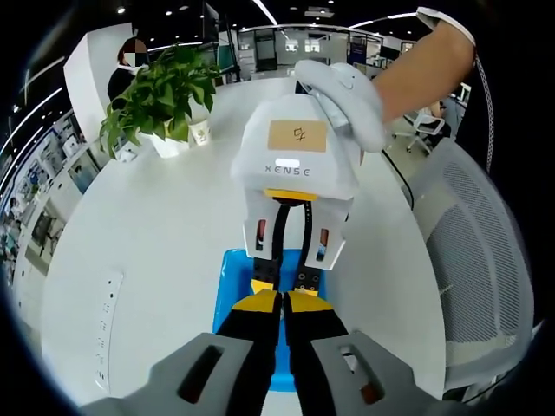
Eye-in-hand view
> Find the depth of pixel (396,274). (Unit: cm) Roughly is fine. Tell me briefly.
Depth: 23 cm.
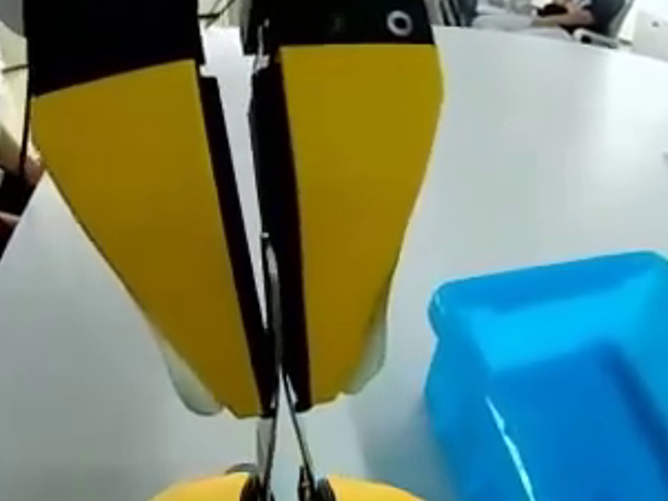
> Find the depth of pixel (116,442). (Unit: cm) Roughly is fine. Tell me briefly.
Depth: 15 cm.
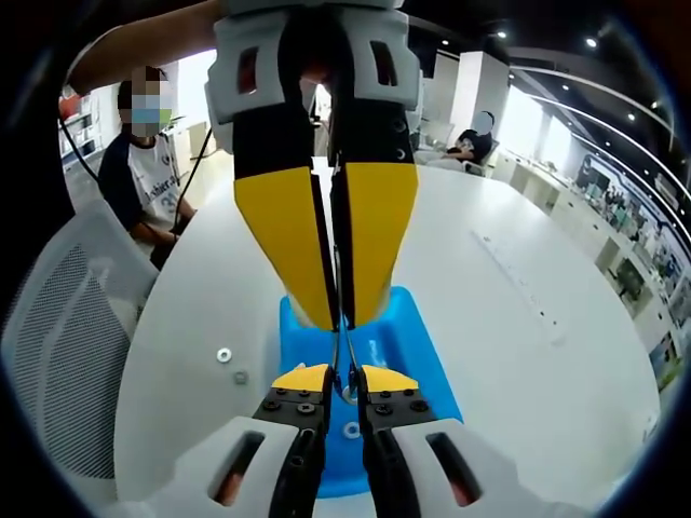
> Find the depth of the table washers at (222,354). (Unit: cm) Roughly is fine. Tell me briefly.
Depth: 19 cm.
